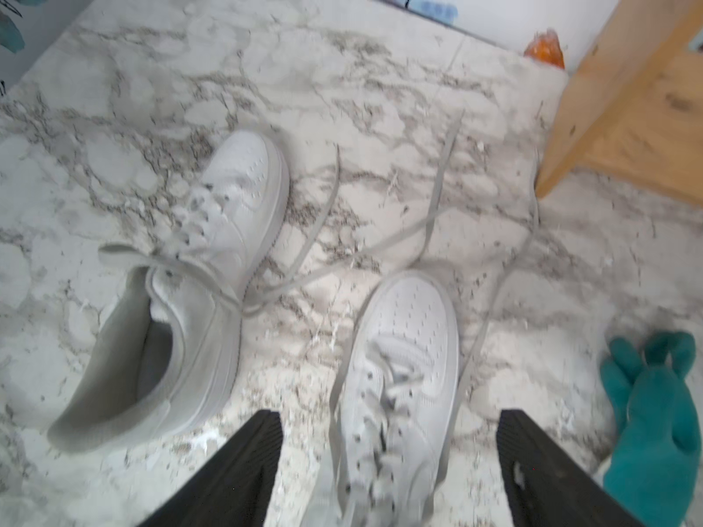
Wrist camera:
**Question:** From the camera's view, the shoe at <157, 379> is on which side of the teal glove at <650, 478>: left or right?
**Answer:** left

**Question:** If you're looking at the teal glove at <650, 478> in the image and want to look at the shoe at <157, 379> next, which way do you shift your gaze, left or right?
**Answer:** left

